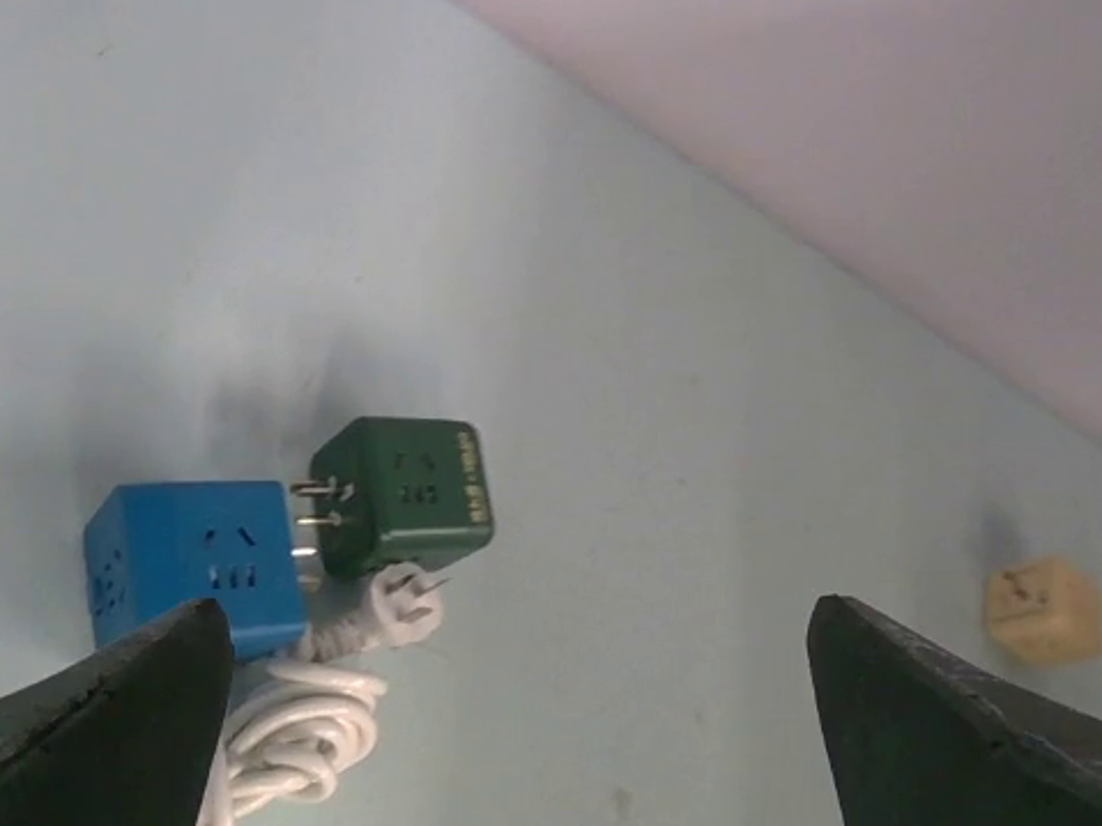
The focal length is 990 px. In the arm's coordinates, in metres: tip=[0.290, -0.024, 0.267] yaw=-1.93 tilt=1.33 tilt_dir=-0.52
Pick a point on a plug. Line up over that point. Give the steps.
Plug: pixel (192, 541)
Where the gripper would land: (116, 784)
Error right in the picture: about 0.001 m
Error up in the picture: about 0.074 m
Picture right, in the arm's axes = (cos(yaw), sin(yaw)) = (cos(-1.93), sin(-1.93)) = (-0.352, -0.936)
Picture up, in the arm's axes = (-sin(yaw), cos(yaw)) = (0.936, -0.352)
Move = error right * picture right + error up * picture up = 0.001 * (-0.352, -0.936) + 0.074 * (0.936, -0.352) = (0.069, -0.027) m
New position = tip + move = (0.290, -0.024) + (0.069, -0.027) = (0.359, -0.051) m
Length of the move = sqrt(0.069^2 + (-0.027)^2) = 0.074 m
Lined up already (within 0.02 m)? 0.074 >= 0.02, so no
